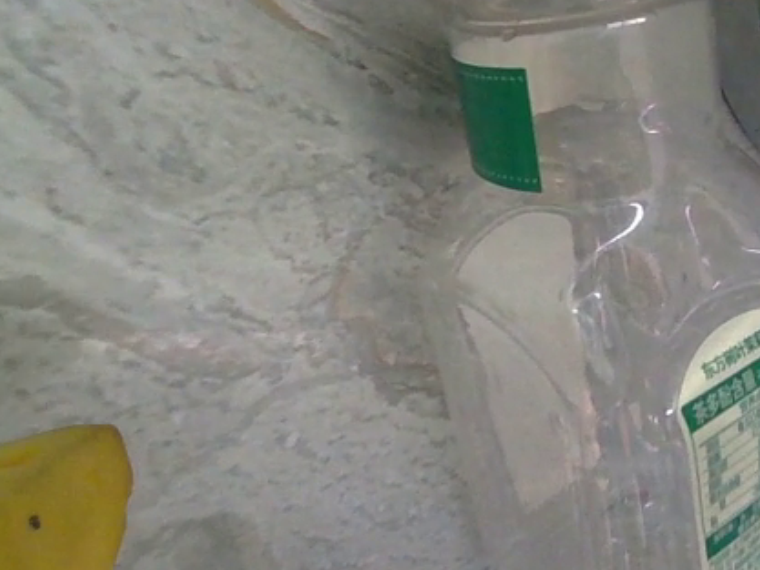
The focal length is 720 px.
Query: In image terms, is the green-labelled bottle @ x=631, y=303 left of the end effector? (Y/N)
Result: N
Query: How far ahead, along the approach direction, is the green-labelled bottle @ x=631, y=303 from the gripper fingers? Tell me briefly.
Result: 1.7cm in the pointing direction.
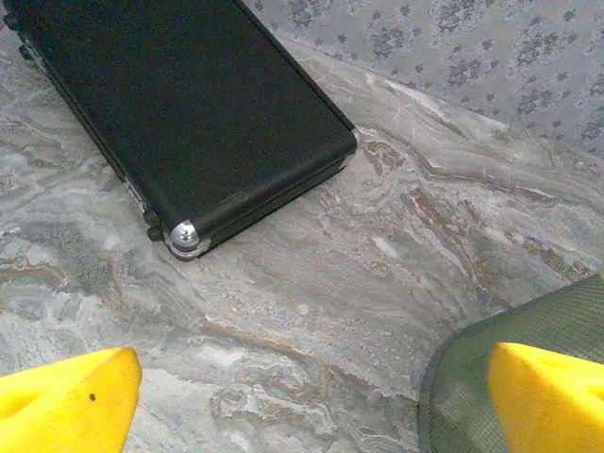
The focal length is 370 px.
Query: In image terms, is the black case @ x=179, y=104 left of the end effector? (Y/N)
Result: Y
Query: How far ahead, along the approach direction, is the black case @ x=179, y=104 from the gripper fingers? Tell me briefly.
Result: 26.3cm in the pointing direction.
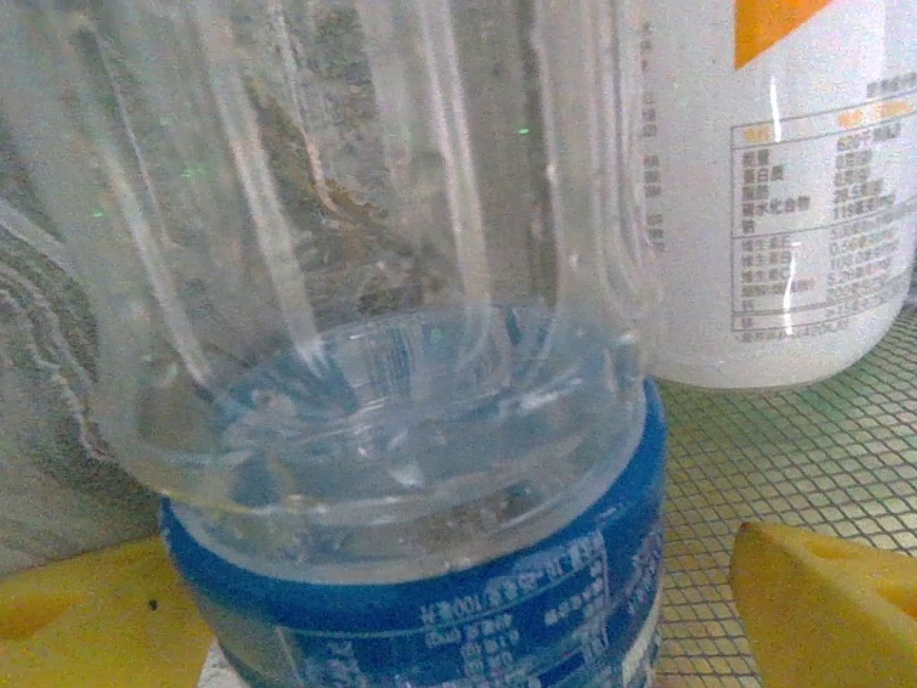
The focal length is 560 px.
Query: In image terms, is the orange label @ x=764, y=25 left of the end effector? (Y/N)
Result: N
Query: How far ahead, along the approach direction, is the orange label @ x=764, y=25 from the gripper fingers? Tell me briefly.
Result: 2.5cm in the pointing direction.
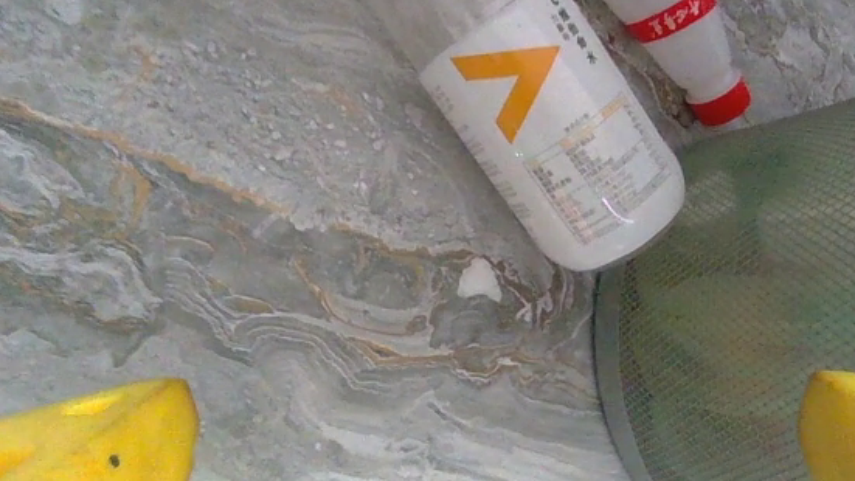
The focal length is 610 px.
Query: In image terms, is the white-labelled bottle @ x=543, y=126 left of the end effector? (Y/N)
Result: N
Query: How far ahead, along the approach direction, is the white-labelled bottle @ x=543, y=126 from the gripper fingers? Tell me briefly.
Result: 13.5cm in the pointing direction.
